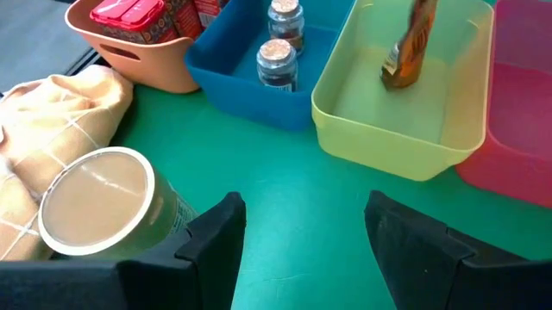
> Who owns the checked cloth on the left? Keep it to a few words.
Can't tell from the photo
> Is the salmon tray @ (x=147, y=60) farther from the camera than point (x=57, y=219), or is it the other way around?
The salmon tray @ (x=147, y=60)
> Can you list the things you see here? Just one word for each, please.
Bins, bottles, canister, cloth, wrapper, gripper, table
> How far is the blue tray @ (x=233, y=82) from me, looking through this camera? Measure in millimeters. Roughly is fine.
About 250 millimeters
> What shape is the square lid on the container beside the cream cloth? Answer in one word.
Round
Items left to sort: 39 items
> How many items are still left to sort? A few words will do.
39 items left
